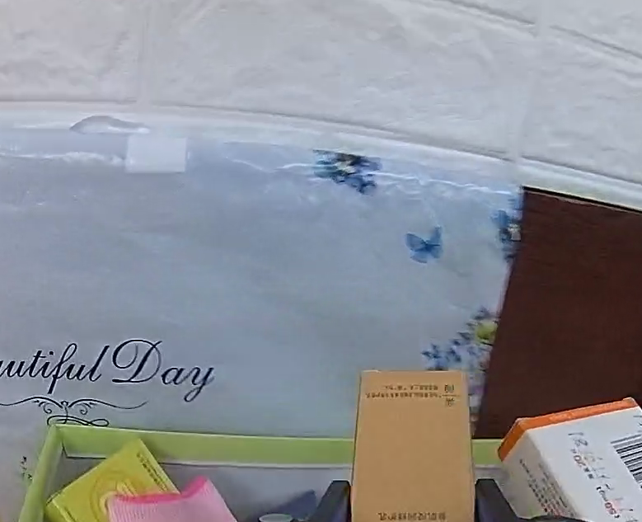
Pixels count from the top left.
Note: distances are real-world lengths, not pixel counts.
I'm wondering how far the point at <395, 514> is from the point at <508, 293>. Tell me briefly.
Straight-line distance, the point at <508, 293> to the point at <395, 514>: 0.23m.

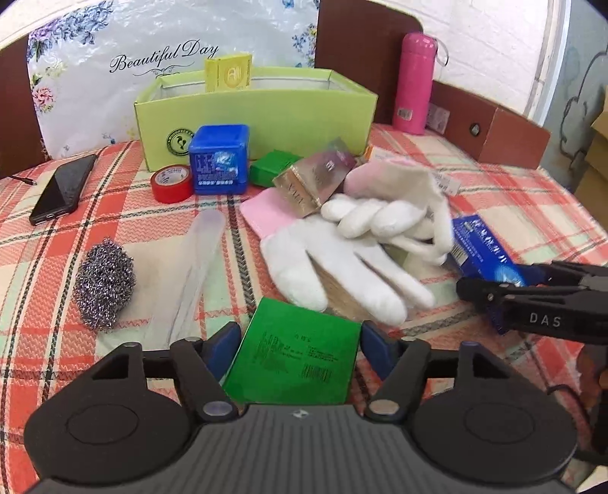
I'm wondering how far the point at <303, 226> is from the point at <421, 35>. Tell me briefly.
Straight-line distance, the point at <421, 35> to the point at <303, 226>: 0.44m.

